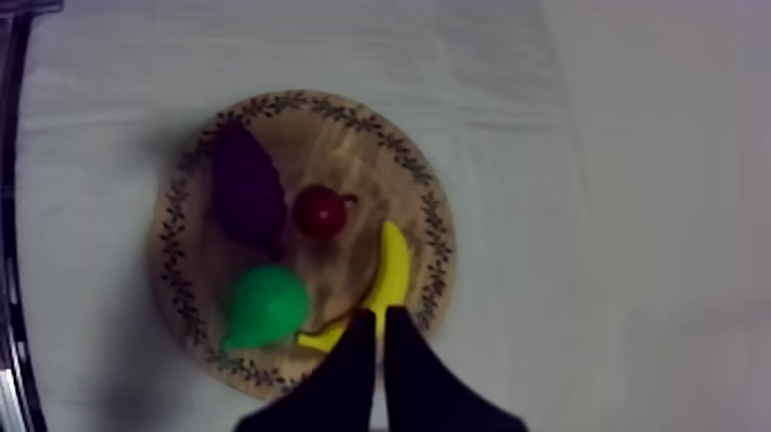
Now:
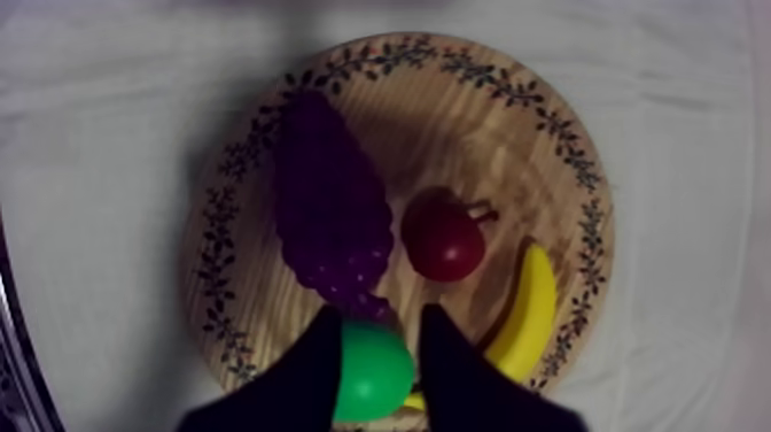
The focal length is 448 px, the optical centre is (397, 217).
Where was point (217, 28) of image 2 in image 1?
[177, 86]
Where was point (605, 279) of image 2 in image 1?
[451, 251]
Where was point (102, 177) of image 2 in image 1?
[96, 175]
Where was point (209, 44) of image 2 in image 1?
[172, 96]
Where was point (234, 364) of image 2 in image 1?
[181, 307]
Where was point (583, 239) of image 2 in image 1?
[426, 220]
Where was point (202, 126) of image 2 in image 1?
[166, 145]
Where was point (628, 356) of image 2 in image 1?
[491, 316]
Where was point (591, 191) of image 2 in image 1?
[426, 186]
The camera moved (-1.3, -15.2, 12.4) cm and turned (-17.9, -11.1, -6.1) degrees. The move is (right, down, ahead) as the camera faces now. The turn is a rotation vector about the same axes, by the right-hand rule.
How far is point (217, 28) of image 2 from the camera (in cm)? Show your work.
Match in image 1: (177, 86)
Lens distortion: too large to triangulate
Depth by eye ≈ 23.9 cm
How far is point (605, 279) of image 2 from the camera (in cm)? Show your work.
Match in image 1: (451, 251)
Lens distortion: too large to triangulate
Depth by eye ≈ 33.1 cm
